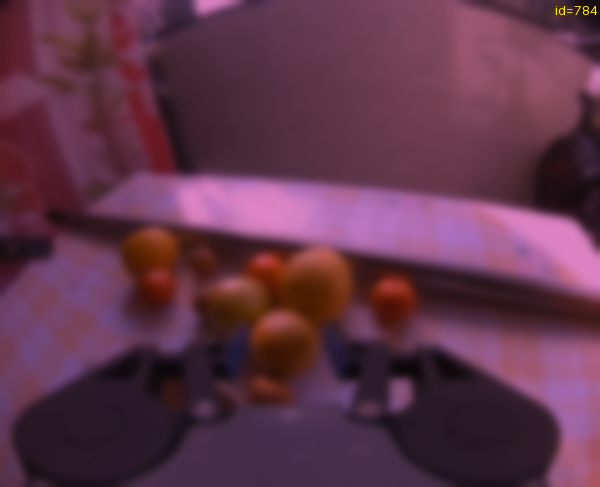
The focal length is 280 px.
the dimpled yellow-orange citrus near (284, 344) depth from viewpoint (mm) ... 169
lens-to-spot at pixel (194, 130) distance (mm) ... 1500
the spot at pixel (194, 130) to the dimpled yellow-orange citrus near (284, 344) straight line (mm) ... 1674
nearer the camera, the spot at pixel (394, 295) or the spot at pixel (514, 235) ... spot at pixel (394, 295)
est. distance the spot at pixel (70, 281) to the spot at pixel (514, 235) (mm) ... 592
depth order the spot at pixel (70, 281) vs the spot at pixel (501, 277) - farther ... spot at pixel (70, 281)
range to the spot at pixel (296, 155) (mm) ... 1396
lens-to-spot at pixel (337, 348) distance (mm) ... 103
